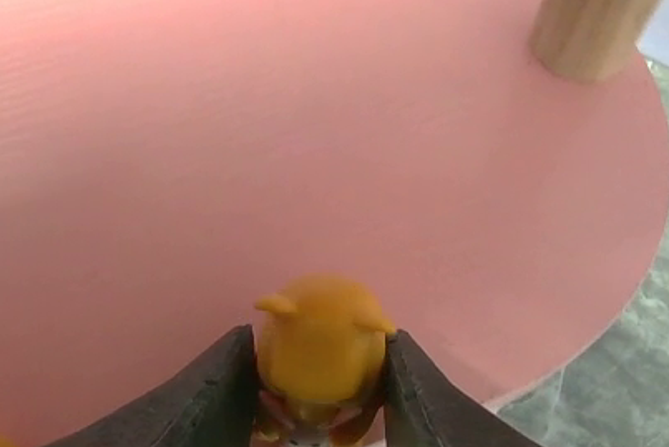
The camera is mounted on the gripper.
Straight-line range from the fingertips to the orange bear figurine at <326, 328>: 0.026 meters.
